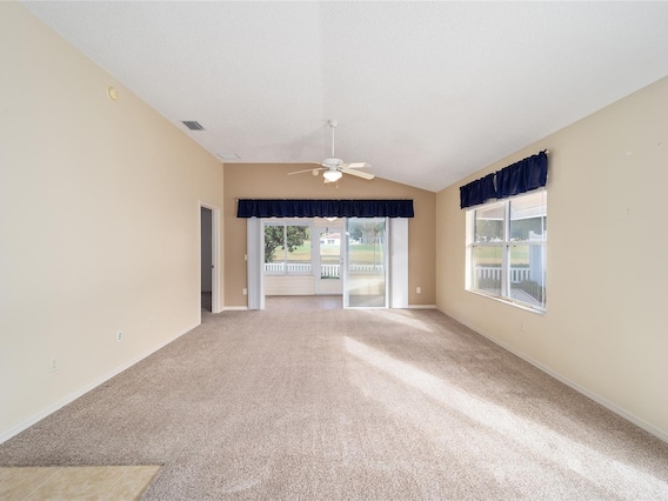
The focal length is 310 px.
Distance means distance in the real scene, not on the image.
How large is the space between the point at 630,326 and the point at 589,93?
1834 mm

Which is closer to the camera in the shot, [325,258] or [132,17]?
[132,17]

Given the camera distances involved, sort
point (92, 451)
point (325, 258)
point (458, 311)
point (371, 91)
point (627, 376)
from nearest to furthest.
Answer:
point (92, 451) < point (627, 376) < point (371, 91) < point (458, 311) < point (325, 258)

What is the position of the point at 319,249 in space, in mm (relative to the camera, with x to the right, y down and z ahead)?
(-405, -17, 8815)

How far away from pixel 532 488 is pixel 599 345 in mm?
1588

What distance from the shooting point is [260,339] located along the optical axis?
4.51 m

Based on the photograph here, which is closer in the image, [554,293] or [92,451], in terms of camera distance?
[92,451]

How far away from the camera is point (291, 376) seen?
10.4ft

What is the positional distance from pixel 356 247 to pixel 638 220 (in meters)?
4.72

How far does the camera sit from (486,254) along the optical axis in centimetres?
475

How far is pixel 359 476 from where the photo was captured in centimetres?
177

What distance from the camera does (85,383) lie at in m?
2.80

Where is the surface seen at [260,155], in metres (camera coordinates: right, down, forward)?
(-1.36, -1.76, 5.81)

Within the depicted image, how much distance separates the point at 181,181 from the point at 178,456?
3790 millimetres

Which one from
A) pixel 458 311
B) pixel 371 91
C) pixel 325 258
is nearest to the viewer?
pixel 371 91

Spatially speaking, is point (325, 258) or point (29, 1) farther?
point (325, 258)

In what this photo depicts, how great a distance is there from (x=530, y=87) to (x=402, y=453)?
294cm

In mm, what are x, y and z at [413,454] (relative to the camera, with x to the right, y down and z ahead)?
(502, 1284, 1962)

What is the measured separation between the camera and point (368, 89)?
3.03 meters

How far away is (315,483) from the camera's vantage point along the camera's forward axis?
1.72 m

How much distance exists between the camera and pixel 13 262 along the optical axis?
2.17 metres

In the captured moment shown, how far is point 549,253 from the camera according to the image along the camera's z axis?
3.26m

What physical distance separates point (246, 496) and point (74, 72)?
3481mm
